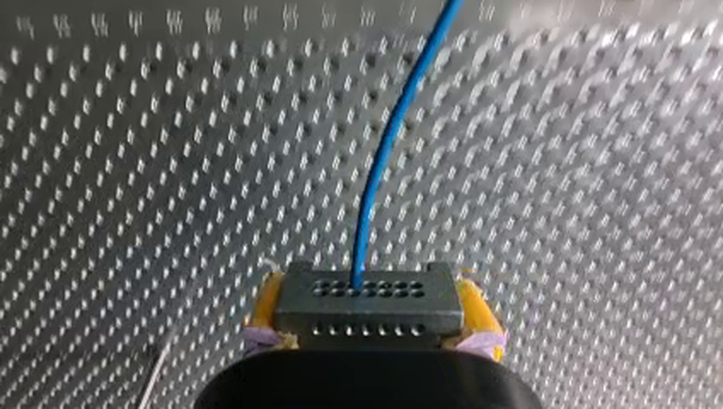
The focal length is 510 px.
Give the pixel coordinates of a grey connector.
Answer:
[369,300]

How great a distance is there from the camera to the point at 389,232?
1.126 feet

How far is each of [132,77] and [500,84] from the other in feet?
0.66

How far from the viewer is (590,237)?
1.124 ft

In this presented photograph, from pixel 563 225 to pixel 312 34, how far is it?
0.20 meters

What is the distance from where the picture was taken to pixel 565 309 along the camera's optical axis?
383 mm

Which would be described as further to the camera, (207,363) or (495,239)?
(207,363)

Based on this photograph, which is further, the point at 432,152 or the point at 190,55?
the point at 432,152

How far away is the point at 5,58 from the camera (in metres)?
0.28

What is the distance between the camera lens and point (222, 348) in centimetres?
41.7

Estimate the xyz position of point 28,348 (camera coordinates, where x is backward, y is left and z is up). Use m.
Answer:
(-0.421, 0.275, -0.106)

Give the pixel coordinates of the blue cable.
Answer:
(382, 161)

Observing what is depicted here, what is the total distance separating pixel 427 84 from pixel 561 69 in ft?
0.23

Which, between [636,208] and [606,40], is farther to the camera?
[636,208]

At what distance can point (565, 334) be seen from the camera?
0.40m

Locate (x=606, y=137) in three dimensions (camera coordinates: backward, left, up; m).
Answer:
(-0.299, -0.141, 0.047)

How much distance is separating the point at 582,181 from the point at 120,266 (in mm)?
316

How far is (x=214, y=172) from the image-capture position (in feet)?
1.04

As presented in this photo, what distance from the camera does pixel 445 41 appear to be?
0.27 m
